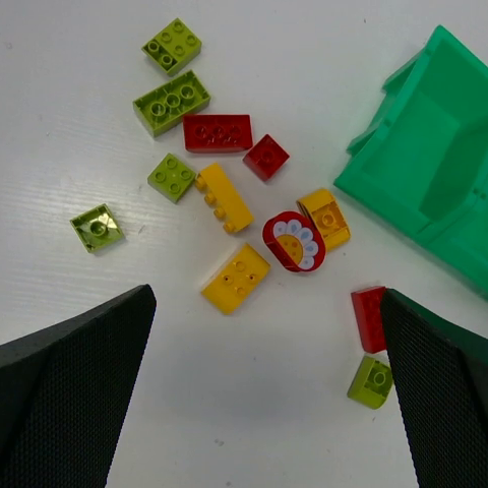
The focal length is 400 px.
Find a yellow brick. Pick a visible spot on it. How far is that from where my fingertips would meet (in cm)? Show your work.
Where the fingertips would meet: at (265, 294), depth ~ 14.9 cm
Yellow brick: at (245, 269), depth ~ 35.2 cm
Forward = object depth - fingertip depth = 35.2 - 14.9 = 20.3 cm
Right of the fingertips ~ -2.5 cm
Down from the fingertips ~ 0.3 cm
Total distance = sqrt(forward**2 + right**2 + down**2) = sqrt(20.3**2 + (-2.5)**2 + 0.3**2) = 20.5 cm
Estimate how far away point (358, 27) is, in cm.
44.5
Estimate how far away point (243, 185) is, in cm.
39.5
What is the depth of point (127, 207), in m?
0.36
